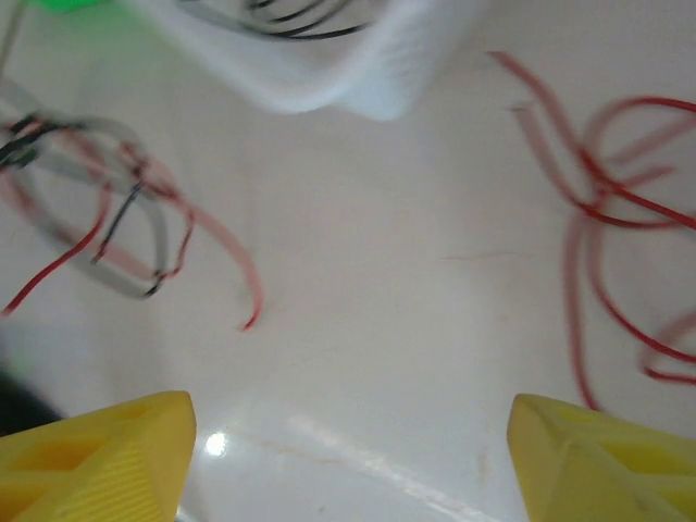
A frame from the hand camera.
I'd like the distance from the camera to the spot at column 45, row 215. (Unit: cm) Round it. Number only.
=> 44
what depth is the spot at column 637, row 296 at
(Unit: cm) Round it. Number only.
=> 20
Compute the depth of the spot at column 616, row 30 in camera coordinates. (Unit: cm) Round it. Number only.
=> 22
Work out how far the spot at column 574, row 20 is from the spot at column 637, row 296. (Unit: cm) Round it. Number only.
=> 15
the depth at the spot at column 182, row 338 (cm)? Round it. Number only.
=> 32
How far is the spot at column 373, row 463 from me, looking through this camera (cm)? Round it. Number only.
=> 24
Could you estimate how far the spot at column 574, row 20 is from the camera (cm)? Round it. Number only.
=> 23
